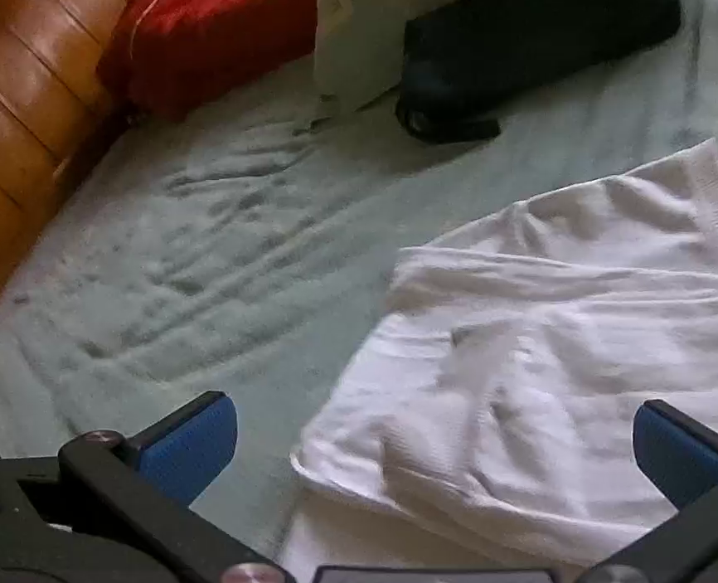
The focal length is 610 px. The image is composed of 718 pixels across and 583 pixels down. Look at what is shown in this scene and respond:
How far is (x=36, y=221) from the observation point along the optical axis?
3.593 ft

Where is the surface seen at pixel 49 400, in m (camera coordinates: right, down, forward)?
(-0.312, 0.110, 0.558)

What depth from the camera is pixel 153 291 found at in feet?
1.82

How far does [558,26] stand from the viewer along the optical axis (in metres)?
0.37

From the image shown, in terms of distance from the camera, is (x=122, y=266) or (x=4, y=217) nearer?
(x=122, y=266)

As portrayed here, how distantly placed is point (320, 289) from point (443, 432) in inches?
6.80

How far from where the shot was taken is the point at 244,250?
49.8 cm

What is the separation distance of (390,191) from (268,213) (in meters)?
0.14

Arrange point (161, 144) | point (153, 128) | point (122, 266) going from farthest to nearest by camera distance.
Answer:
point (153, 128), point (161, 144), point (122, 266)

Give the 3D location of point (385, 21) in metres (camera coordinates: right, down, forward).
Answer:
(0.019, -0.226, 0.484)

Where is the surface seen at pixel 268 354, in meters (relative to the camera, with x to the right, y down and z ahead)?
(-0.057, 0.039, 0.384)

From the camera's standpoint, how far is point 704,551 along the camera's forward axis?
0.06 metres

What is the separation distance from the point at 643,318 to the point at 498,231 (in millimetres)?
107

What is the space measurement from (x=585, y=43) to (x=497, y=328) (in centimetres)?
21.6

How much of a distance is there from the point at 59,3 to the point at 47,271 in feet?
2.08

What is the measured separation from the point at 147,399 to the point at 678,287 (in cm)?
36.4

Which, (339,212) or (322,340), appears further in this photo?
(339,212)

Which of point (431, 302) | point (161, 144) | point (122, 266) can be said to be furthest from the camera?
point (161, 144)

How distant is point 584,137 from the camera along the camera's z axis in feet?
1.08

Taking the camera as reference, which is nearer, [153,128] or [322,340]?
[322,340]

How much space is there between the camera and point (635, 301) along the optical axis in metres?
0.23

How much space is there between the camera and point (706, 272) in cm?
21.6

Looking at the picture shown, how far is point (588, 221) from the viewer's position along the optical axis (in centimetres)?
27.7
